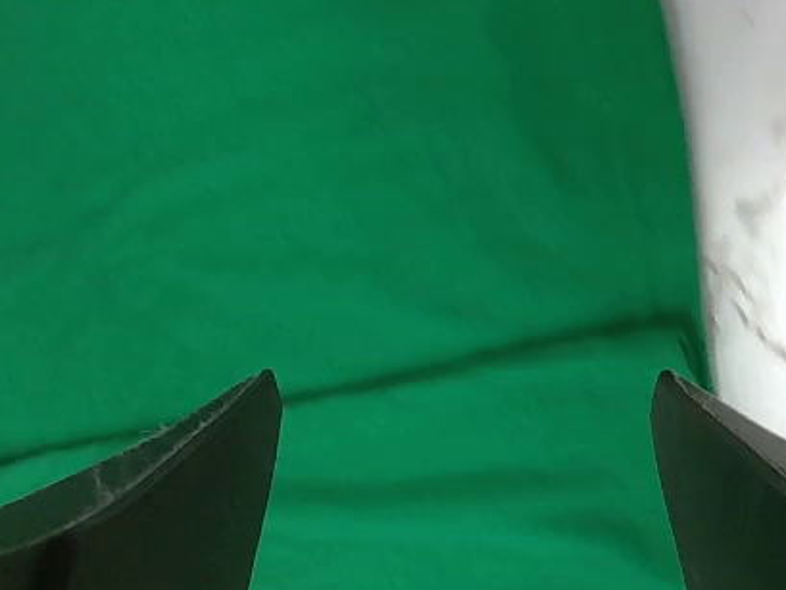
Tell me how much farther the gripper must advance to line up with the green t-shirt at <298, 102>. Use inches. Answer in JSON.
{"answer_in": 4.7}
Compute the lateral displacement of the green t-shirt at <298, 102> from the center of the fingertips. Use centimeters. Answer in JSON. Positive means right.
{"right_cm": -5.2}
